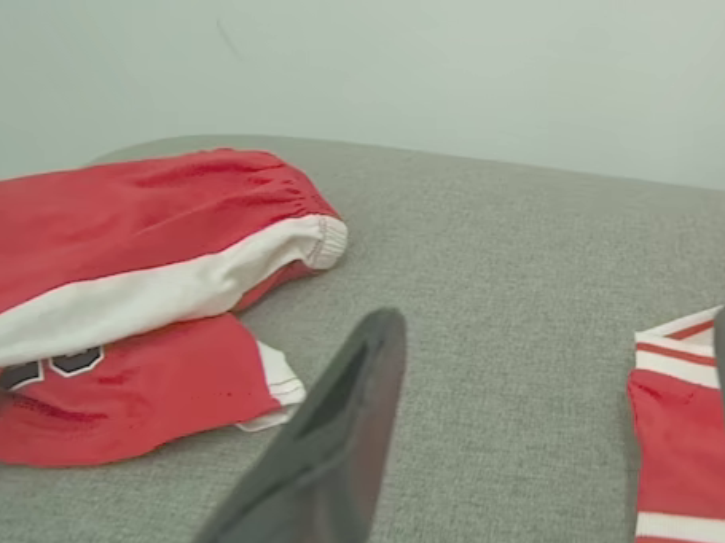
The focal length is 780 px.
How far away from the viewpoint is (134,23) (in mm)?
703

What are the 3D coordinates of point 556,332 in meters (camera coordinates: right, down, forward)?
(0.079, 0.024, 0.307)

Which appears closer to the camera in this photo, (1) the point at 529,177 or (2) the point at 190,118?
(1) the point at 529,177

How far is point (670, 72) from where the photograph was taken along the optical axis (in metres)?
0.587

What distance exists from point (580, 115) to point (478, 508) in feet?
1.513

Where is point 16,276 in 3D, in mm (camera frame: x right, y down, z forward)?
(-122, 2, 315)

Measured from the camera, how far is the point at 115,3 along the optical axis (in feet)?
2.300

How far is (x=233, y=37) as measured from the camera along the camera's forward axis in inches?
26.90

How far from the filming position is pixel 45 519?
0.833 ft

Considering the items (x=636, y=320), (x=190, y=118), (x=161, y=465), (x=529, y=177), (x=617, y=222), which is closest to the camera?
(x=161, y=465)

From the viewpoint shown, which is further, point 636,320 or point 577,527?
point 636,320

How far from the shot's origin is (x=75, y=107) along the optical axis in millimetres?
755

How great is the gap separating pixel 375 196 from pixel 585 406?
206 mm

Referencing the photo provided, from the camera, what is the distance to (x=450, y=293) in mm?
337

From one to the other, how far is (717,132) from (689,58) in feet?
0.218

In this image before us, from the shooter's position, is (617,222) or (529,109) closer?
(617,222)

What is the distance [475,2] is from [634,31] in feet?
0.417

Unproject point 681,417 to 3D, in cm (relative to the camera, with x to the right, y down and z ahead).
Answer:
(10.9, 5.1, 24.9)

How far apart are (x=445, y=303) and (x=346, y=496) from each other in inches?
9.75

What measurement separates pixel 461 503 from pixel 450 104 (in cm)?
46.7

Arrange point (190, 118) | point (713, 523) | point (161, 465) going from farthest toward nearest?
point (190, 118), point (161, 465), point (713, 523)

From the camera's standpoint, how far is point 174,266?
0.319m

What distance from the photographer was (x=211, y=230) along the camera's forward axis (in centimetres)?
33.9
